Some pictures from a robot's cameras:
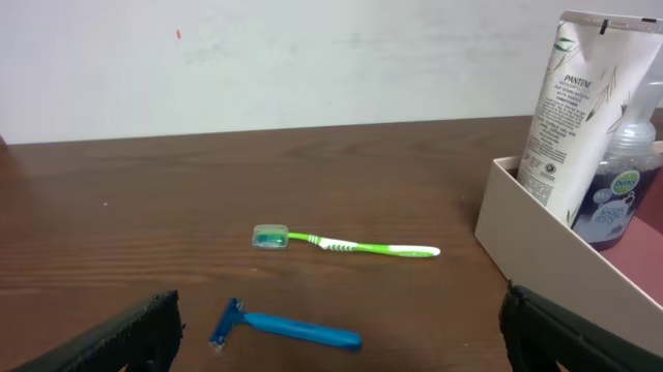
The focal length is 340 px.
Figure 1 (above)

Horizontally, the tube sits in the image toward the right.
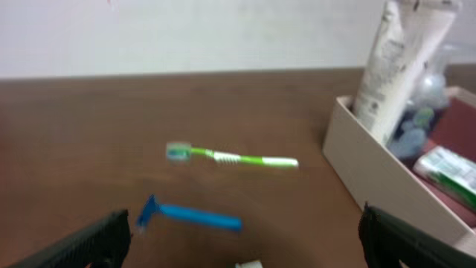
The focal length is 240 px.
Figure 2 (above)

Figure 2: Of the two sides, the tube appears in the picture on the right.
